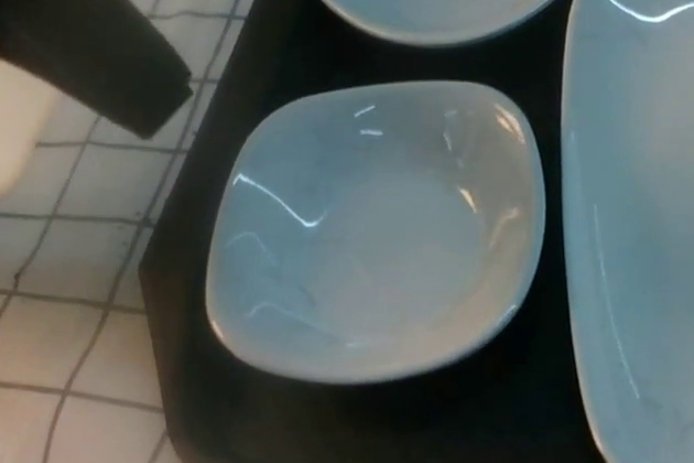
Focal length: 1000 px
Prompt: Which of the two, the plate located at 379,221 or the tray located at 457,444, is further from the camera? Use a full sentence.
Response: Seen from the camera, of the plate located at 379,221 and the tray located at 457,444 the further one is the plate.

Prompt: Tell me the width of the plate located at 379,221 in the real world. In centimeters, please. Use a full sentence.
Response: To fit around the plate located at 379,221, the fingers should spread 12.7 cm.

